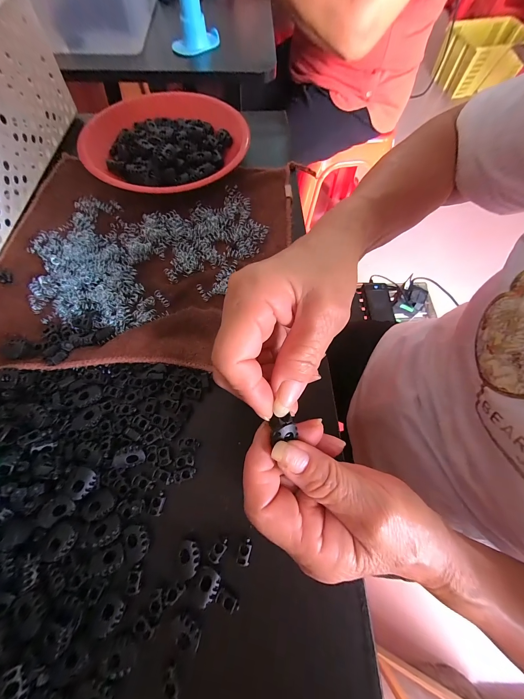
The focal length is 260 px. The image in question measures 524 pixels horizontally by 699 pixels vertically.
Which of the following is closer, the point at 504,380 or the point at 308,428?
the point at 308,428

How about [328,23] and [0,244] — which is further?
[328,23]

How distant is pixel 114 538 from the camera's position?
17.4 centimetres

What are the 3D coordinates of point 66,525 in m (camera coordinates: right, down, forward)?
(-0.131, 0.118, 0.172)

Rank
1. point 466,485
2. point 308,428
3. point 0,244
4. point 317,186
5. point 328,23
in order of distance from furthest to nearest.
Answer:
point 317,186
point 328,23
point 0,244
point 466,485
point 308,428

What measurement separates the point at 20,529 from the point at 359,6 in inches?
36.33

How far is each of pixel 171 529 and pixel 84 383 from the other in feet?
0.439

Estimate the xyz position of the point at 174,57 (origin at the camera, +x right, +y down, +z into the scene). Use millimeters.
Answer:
(-149, -497, 438)

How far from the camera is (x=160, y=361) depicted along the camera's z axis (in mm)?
222

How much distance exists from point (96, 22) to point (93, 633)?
80.7 centimetres

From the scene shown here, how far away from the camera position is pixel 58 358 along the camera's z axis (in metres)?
0.213

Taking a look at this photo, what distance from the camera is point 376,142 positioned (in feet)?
2.635

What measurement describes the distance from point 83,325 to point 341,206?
9.15 inches

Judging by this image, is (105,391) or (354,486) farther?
(105,391)

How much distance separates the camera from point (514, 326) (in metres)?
0.190

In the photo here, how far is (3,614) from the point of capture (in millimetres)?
149

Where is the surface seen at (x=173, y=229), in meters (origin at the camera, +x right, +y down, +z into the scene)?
(-0.094, -0.128, 0.274)

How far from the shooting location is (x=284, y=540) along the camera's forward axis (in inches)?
5.13

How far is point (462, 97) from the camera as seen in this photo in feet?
5.651

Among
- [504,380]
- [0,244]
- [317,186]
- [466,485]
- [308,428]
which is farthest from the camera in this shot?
[317,186]

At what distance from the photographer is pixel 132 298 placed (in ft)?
0.806

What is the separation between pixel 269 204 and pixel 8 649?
400 millimetres

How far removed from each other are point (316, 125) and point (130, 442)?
35.79 inches
